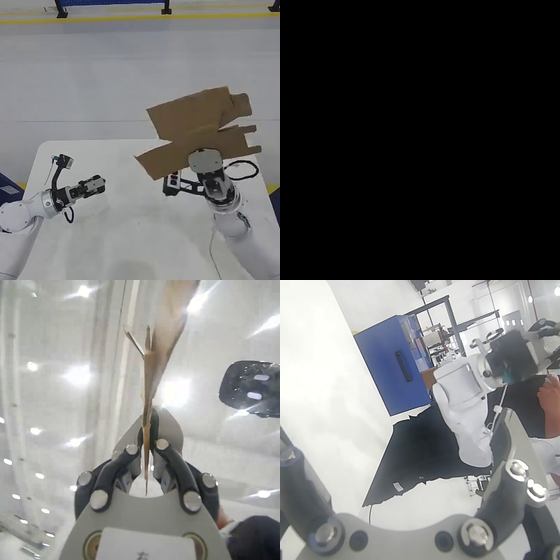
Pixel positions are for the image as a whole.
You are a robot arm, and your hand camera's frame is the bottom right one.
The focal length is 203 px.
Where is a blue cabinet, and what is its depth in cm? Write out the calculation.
Pixel: (394, 365)
Edge pixels: (382, 321), (421, 407)
Span in the image = √((421 - 382)² + (407 - 321)²) = 94 px
Physical span ≈ 40.1 cm
Depth = focal length · physical span / span in the image = 203 · 40.1 / 94 = 86.6 cm
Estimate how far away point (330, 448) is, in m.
0.436
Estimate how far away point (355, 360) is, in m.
0.684
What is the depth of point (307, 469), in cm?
7.5
